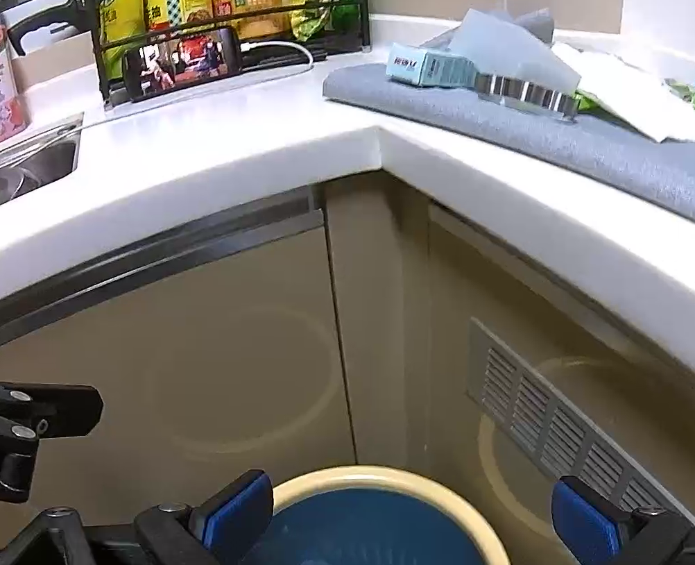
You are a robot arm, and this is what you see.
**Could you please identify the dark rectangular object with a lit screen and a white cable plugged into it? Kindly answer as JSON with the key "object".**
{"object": "phone"}

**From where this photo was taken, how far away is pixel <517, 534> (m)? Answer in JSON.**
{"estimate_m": 0.422}

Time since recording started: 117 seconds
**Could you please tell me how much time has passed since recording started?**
117 seconds have passed since recording started.

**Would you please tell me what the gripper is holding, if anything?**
The gripper isn't holding anything.

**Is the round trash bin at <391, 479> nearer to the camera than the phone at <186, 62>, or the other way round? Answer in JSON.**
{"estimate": "round trash bin"}

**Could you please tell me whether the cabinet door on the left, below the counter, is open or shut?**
The cabinet door on the left is shut.

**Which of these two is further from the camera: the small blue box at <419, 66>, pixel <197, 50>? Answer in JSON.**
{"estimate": "pixel <197, 50>"}

